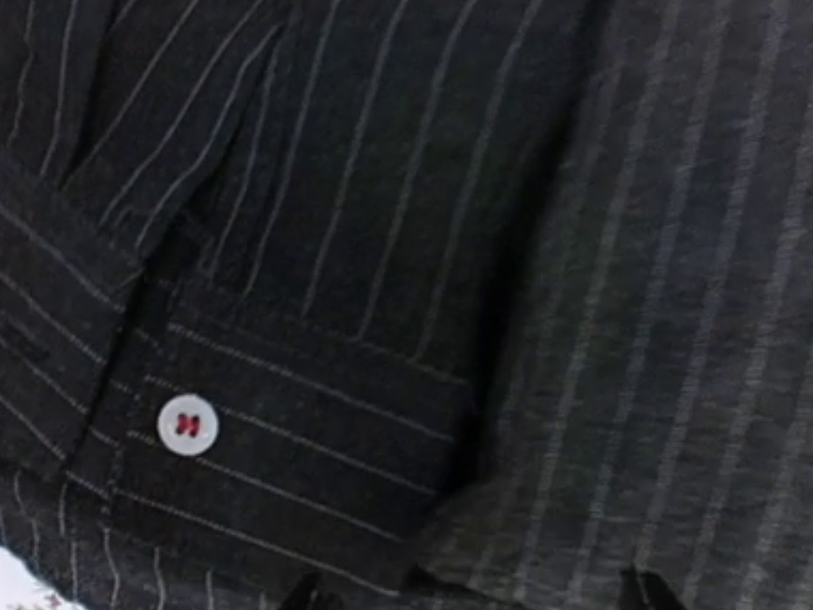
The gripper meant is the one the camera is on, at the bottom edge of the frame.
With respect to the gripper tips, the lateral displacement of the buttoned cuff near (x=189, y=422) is 57 millimeters to the left.
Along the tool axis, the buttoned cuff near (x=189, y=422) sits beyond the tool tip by 41 millimeters.
